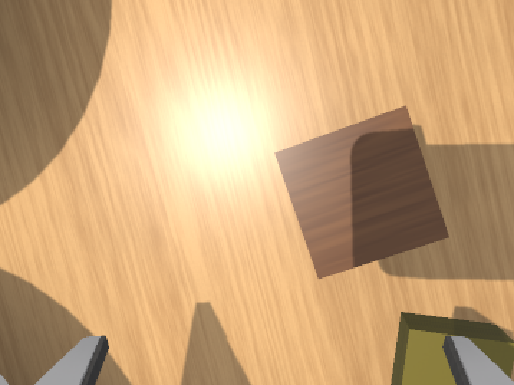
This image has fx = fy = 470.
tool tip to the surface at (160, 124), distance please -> 83 millimetres
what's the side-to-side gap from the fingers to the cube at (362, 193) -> 21 millimetres to the right
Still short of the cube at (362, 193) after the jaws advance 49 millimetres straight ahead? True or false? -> false
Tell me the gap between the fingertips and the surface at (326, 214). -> 33 millimetres
